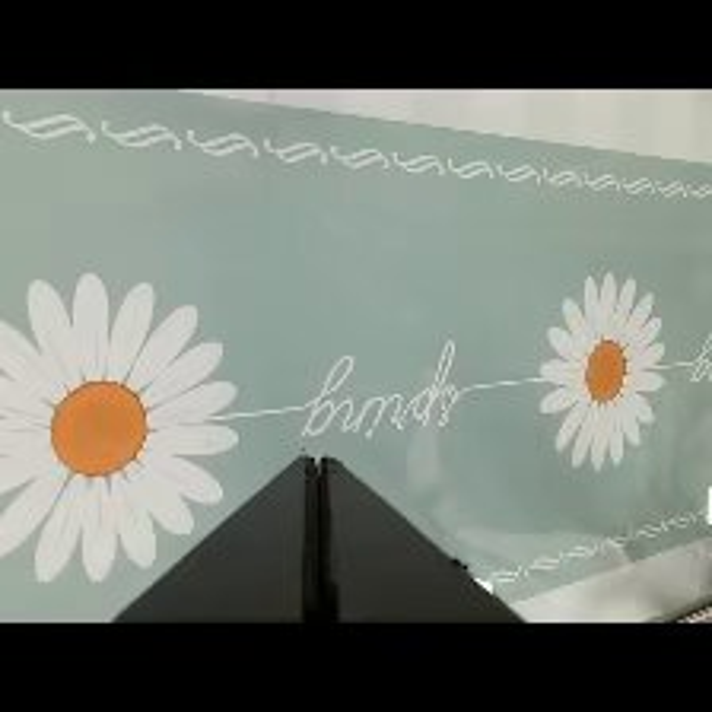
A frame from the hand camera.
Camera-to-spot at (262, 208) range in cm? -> Its depth is about 33.0cm.
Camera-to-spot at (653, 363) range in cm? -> Its depth is about 50.2cm.
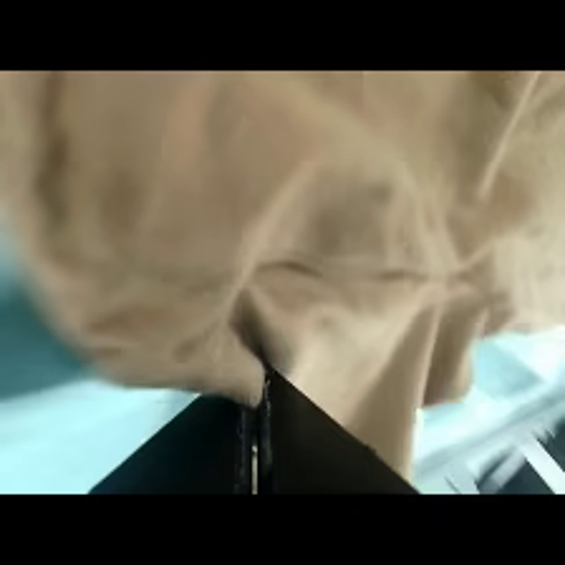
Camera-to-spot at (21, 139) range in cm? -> Its depth is about 9.1cm.
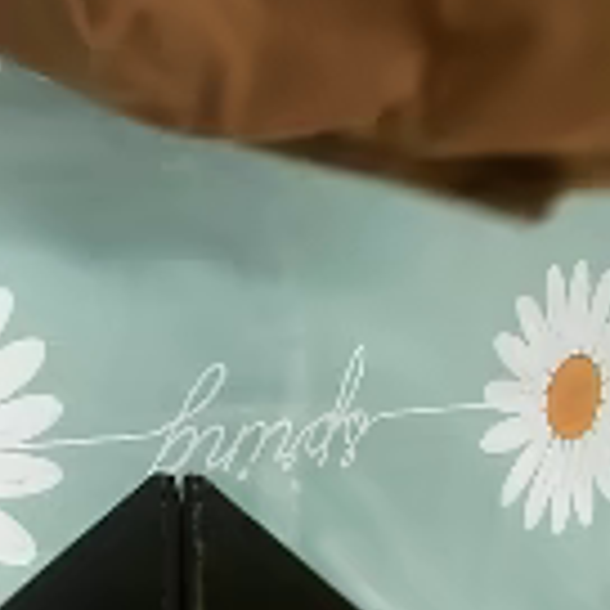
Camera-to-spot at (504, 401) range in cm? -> Its depth is about 46.5cm.
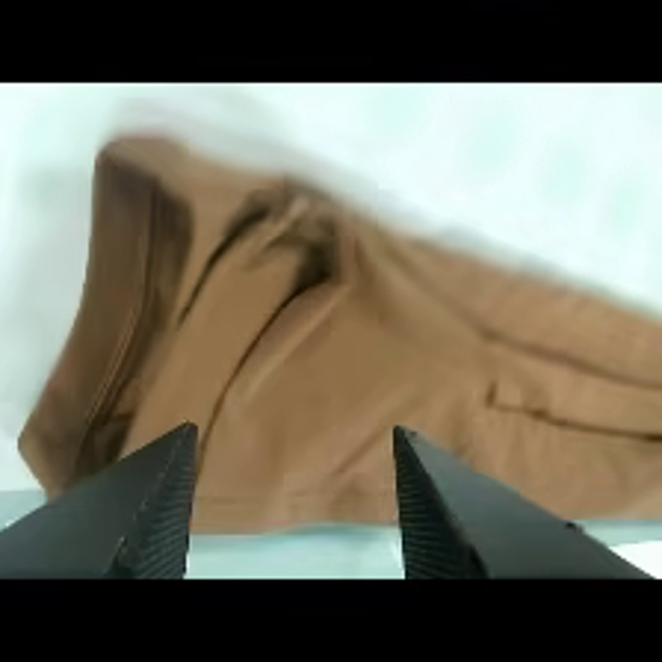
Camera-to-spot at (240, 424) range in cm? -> Its depth is about 37.3cm.
